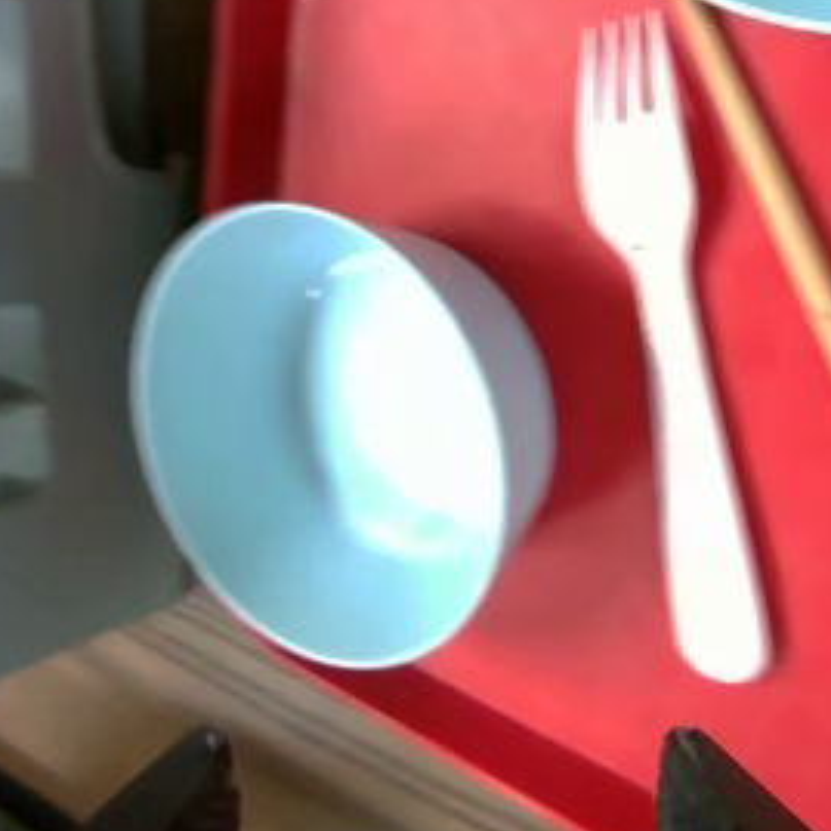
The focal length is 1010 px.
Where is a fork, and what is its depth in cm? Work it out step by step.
Position in the image: (634, 177)
Edge pixels: (607, 21), (725, 681)
Size in the image = sqrt((725 - 607)**2 + (681 - 21)**2) = 670 px
Real size ~ 15.8 cm
Depth = focal length * real size / size in the image = 1010 * 15.8 / 670 = 23.8 cm
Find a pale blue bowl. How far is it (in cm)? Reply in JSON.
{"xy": [341, 390], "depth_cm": 29.8}
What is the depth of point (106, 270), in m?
0.30
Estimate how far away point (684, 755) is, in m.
0.09
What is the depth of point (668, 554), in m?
0.25
